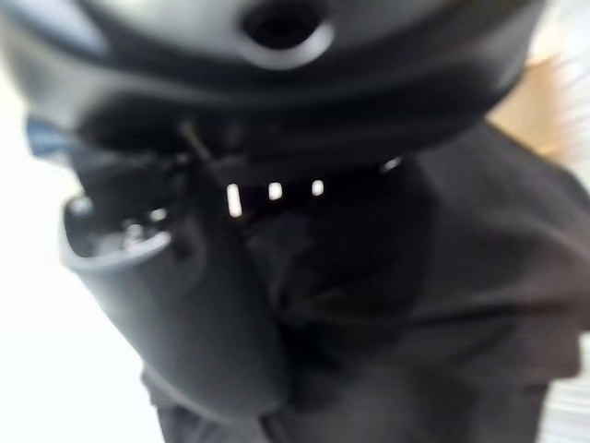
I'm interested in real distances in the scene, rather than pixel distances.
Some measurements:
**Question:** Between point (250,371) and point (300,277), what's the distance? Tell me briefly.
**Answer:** Going straight from point (250,371) to point (300,277) covers 41 mm.

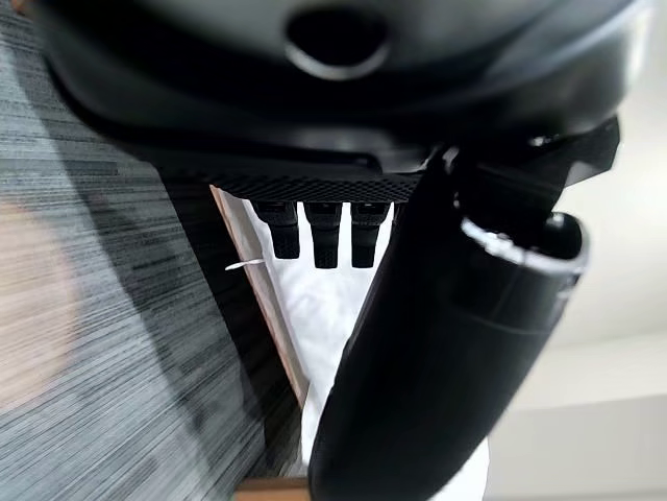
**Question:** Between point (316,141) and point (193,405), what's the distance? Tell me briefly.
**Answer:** Going straight from point (316,141) to point (193,405) covers 848 mm.

